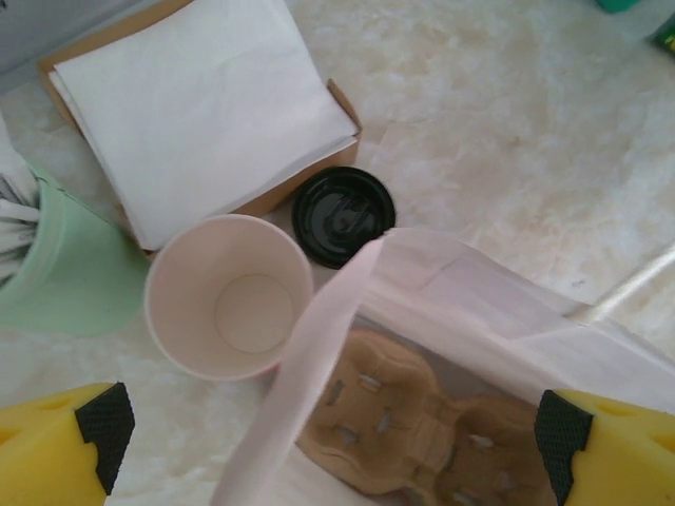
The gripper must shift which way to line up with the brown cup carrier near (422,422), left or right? right
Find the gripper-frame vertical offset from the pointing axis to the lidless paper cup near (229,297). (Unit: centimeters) down by 9.7 cm
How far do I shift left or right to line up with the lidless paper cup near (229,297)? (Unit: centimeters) left by 8.0 cm
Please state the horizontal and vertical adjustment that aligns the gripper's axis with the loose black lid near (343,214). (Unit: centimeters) right by 0.9 cm and down by 5.9 cm
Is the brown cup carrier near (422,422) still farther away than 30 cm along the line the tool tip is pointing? no
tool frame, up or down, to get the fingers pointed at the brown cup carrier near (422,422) down
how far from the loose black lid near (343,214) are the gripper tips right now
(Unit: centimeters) 29.2 cm
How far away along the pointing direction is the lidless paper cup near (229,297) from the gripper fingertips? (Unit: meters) 0.204 m
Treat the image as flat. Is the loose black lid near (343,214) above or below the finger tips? above
